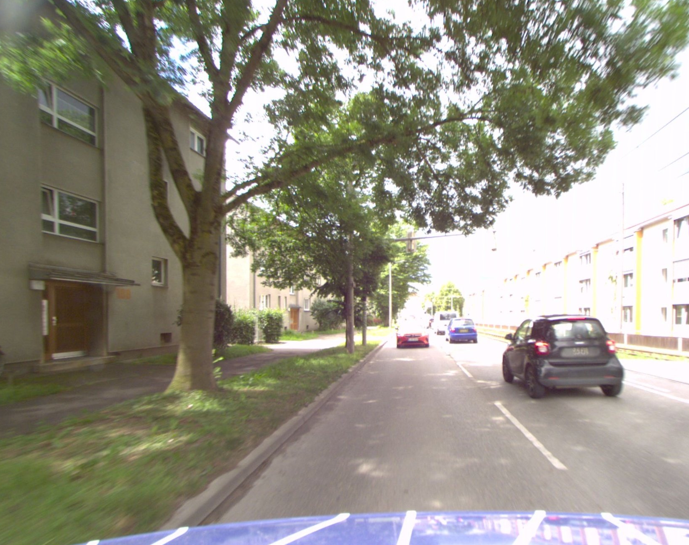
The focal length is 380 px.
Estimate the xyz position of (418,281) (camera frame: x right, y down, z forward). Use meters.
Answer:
(10.56, 1.36, 51.05)

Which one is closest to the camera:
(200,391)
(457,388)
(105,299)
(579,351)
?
(579,351)

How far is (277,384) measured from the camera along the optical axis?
863 centimetres

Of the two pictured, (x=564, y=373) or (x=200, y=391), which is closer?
(x=564, y=373)

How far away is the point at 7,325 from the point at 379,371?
29.5 ft

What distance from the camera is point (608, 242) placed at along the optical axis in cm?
2960

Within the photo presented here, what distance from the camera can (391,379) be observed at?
10175mm

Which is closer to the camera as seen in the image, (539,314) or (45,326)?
(45,326)

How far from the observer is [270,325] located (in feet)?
76.9

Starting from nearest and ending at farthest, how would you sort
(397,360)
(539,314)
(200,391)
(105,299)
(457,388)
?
(200,391), (457,388), (105,299), (397,360), (539,314)

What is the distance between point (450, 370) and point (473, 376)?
1.50 metres

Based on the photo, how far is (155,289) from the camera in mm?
14483

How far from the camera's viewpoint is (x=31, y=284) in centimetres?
1080

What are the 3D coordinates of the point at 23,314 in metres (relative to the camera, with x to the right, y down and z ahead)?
(-7.39, 1.13, 10.53)

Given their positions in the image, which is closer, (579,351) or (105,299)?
(579,351)

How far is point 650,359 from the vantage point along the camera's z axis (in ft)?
38.7

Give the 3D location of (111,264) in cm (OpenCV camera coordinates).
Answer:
(-668, -11, 1298)

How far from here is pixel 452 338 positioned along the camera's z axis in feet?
66.5

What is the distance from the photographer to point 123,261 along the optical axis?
1339 centimetres

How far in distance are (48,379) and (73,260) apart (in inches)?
128

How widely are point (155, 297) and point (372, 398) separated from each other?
9.69 metres

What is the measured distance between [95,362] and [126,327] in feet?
4.62

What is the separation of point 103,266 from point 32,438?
8406mm
